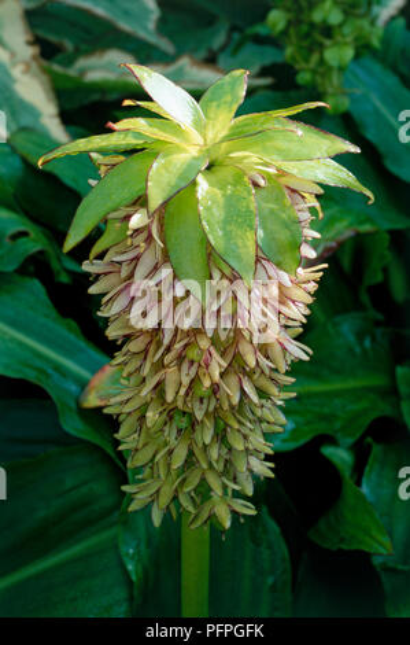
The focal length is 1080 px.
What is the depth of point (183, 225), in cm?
39.2
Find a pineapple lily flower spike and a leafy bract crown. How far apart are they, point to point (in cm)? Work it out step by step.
Pineapple lily flower spike: pixel (199, 242), depth ≈ 38.9 cm
Leafy bract crown: pixel (211, 174), depth ≈ 39.7 cm
Difference in the image plane ≈ 2.6 cm
Depth difference = 39.7 - 38.9 = 0.8 cm
Total distance = √(difference in the image plane² + depth difference²) = √(2.6² + 0.8²) = 2.7 cm
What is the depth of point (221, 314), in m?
0.410
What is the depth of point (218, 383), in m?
0.439
